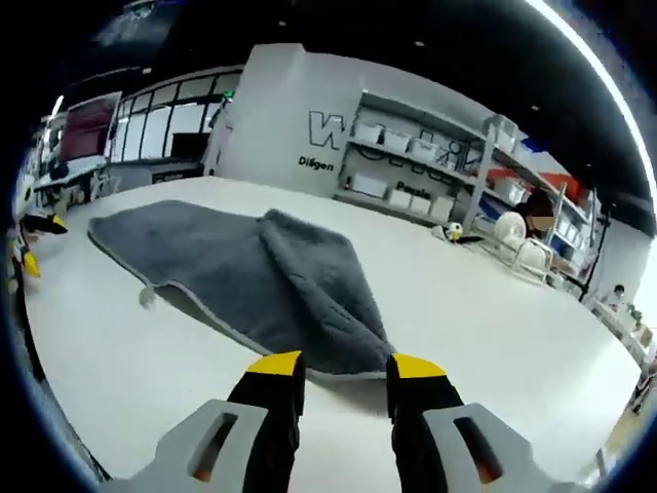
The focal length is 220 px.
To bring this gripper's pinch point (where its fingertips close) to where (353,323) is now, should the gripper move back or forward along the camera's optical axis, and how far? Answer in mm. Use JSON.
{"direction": "forward", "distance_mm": 69}

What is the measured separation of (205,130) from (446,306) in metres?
4.204

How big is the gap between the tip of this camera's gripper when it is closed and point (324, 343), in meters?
0.072

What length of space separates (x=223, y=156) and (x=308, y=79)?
1.516m

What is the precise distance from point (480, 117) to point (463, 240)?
263.0 centimetres

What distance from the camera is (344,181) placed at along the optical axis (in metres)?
2.479

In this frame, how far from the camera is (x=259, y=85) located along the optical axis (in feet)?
6.661

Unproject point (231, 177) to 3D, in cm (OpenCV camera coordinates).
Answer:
(-147.4, -105.8, 250.2)

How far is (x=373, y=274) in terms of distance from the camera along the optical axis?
0.396 meters

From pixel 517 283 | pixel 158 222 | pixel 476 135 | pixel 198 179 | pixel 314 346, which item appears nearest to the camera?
pixel 314 346

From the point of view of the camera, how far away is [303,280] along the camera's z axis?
0.814ft

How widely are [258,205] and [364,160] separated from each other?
7.276 feet

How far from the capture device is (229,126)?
7.011 ft

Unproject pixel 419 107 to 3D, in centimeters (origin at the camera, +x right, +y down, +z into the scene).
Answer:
(80.4, -154.3, 175.9)

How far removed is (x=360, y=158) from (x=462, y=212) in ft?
4.714

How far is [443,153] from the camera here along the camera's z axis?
7.947 feet

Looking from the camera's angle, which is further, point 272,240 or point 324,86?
point 324,86

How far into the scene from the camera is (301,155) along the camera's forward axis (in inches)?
100.46

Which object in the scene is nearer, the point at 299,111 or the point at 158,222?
the point at 158,222

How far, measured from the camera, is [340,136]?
244.3cm

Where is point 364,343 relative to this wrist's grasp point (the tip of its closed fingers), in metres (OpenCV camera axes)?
(0.008, 0.019, 0.046)

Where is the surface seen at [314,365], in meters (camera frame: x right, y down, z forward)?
(-0.024, 0.098, 0.177)

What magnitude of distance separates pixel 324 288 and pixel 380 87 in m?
2.944

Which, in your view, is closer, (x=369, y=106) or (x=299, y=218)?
(x=299, y=218)

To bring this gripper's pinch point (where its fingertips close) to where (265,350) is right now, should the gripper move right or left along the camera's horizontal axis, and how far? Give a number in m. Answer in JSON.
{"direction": "left", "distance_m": 0.082}

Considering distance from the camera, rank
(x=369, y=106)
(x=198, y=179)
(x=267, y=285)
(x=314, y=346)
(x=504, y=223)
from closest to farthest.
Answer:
(x=314, y=346) < (x=267, y=285) < (x=504, y=223) < (x=198, y=179) < (x=369, y=106)

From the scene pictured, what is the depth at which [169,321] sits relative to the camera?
0.166 meters
